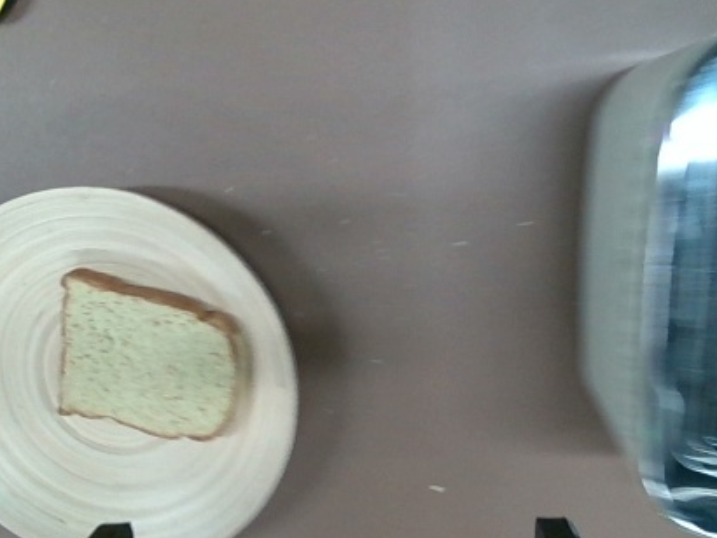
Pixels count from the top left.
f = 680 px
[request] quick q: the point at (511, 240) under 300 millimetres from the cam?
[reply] no
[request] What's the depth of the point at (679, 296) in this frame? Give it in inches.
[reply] 12.0 inches or so.
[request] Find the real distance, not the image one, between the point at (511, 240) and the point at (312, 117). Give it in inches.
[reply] 6.6 inches or so.
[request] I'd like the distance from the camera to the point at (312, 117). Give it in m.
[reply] Roughly 0.492 metres.
